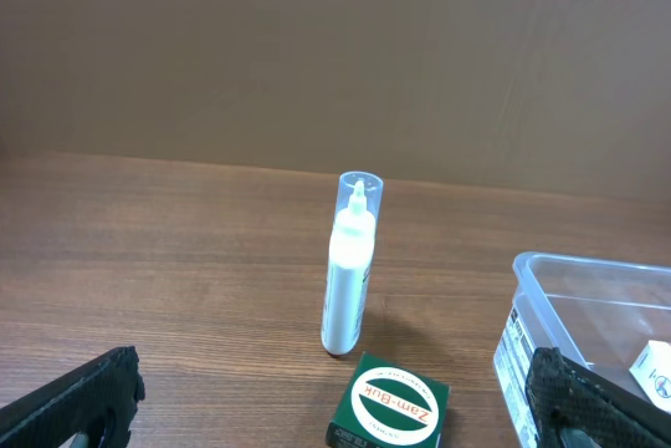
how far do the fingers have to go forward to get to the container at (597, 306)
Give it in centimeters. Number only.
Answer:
17.9
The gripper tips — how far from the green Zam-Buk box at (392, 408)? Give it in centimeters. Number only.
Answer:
18.3
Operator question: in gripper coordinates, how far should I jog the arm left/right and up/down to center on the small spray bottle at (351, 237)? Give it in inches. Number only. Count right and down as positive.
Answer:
(0.4, 2.1)
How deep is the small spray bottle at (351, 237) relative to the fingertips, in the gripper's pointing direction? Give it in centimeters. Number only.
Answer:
17.0
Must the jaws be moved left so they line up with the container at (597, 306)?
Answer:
No
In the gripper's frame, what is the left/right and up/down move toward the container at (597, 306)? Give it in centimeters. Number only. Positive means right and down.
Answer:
(20.1, 11.9)
